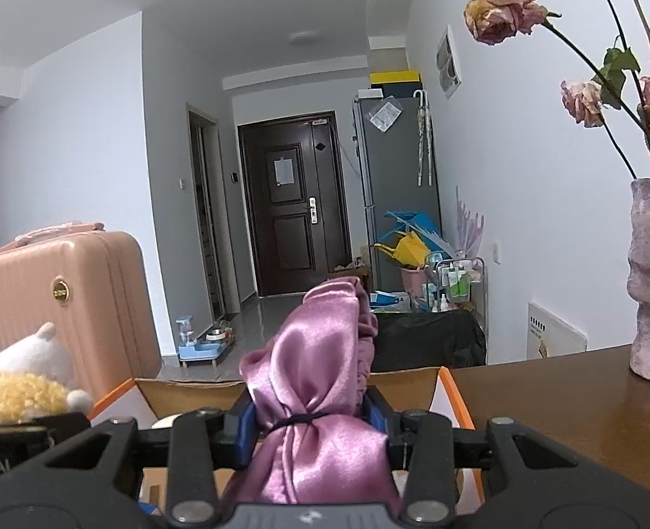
Input: Is the spot at (596, 176) at a shallower depth than the spot at (456, 88)?
1) No 2) Yes
Output: 2
Input: Which has the larger depth value, the spot at (412, 187) or the spot at (41, 399)?
1) the spot at (41, 399) 2) the spot at (412, 187)
Output: 2
Input: Tell me the distance from the viewpoint to the spot at (554, 77).
1) 1.7 metres 2) 3.2 metres 3) 0.9 metres 4) 5.9 metres
Output: 3
Input: Is the spot at (86, 90) at less than 1 metre from the camera?
1) No 2) Yes
Output: 1
Input: Between the spot at (554, 77) and the spot at (41, 399), what's the distance?
1) 1.3 metres 2) 2.2 metres
Output: 1
Input: What is the depth value of the spot at (293, 38)?
1) 3.5 metres 2) 14.3 metres 3) 7.0 metres
Output: 1
